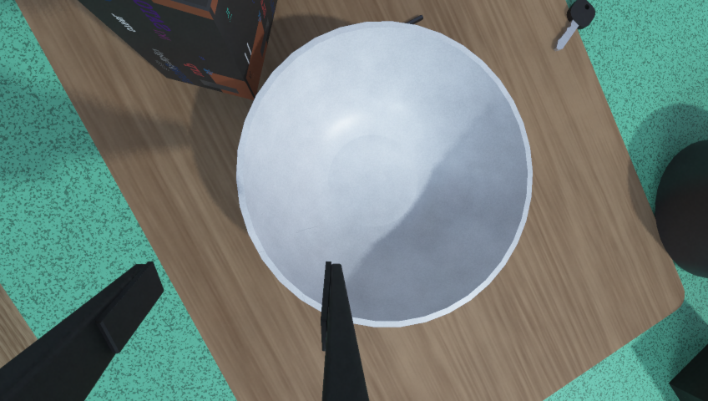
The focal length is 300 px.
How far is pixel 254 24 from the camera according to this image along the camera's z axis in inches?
6.09

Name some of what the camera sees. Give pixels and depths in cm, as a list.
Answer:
- key (576, 20): 22.5 cm
- bowl (385, 171): 20.2 cm

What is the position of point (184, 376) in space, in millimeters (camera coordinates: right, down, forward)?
(-106, 110, 189)

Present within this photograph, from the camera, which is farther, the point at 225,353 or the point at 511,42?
the point at 511,42

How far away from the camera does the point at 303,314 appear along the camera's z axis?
0.198 meters

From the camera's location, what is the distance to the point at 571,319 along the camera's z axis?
0.230 metres

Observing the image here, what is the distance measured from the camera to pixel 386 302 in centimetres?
16.7

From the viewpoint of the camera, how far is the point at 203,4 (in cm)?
10.0

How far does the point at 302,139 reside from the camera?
0.600 ft

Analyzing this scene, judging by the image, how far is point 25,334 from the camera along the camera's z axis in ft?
2.832

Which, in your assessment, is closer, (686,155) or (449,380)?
(449,380)

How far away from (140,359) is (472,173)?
236mm

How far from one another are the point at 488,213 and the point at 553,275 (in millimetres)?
96

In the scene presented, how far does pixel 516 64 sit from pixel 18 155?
32.5 centimetres

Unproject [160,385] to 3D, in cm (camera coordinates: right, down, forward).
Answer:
(-12.0, 11.5, 18.6)

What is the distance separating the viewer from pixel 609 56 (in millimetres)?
237

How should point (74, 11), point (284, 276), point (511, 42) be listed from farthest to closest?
point (511, 42) > point (74, 11) > point (284, 276)

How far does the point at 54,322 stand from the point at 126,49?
167 millimetres
